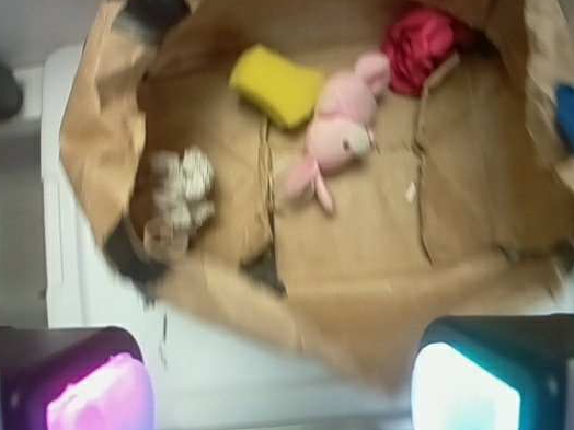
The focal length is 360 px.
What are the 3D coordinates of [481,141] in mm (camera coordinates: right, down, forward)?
(142, -53, 264)

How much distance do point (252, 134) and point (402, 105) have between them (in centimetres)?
11.2

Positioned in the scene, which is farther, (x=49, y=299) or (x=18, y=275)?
(x=18, y=275)

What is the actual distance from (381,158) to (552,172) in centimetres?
10.8

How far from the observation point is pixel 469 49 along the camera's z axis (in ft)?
0.829

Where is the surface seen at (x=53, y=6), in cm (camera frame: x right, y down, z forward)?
(-16.2, -14.6, 23.2)

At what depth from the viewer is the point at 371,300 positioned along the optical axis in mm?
248

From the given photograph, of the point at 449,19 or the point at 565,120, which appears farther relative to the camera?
the point at 449,19

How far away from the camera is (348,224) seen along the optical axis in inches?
10.04

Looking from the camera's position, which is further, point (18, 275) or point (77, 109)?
point (18, 275)

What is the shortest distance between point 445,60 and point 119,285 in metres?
0.272

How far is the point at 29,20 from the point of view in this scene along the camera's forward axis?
241mm

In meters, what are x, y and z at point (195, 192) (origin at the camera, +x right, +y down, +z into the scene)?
(-0.056, -0.014, 0.220)

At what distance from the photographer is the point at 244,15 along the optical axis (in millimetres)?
246

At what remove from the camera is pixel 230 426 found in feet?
0.796

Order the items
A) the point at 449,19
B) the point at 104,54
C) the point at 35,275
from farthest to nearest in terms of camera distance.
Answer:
the point at 35,275, the point at 449,19, the point at 104,54

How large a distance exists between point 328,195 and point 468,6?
0.140m

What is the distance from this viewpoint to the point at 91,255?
0.837 feet

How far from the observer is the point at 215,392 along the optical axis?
0.245 m

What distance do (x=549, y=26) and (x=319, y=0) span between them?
0.144 m

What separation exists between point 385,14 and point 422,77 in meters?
0.054

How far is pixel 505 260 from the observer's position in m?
0.249

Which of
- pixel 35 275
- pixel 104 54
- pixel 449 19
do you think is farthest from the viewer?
pixel 35 275
